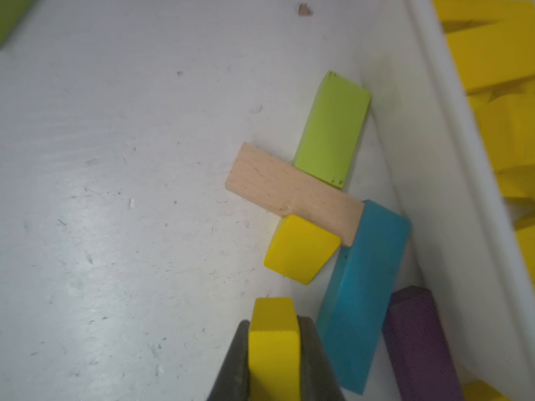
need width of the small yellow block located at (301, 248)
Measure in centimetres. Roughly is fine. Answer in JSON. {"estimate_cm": 3}
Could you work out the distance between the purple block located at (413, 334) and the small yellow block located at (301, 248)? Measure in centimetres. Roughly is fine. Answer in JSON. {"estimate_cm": 7}
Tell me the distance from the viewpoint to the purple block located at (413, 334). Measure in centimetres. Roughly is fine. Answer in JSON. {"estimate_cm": 13}
